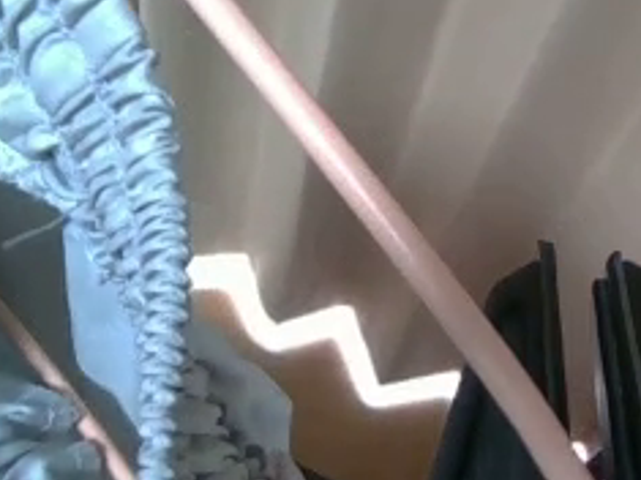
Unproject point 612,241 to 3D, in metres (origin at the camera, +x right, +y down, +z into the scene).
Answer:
(0.264, -0.001, 0.778)

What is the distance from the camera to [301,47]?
0.80 metres

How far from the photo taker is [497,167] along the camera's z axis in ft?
2.56

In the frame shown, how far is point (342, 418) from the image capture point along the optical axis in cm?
107.5

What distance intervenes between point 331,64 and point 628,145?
0.27 meters

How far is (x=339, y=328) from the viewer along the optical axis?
1.11 metres

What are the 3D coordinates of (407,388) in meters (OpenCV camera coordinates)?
(0.109, 0.184, 1.090)

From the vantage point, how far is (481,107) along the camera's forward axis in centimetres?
74.2

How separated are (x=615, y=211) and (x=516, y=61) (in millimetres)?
167

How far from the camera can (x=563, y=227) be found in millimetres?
800

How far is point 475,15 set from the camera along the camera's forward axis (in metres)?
0.69

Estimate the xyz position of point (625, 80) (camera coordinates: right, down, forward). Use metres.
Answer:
(0.231, -0.123, 0.656)

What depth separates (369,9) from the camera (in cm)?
73.6

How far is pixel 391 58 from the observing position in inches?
30.03
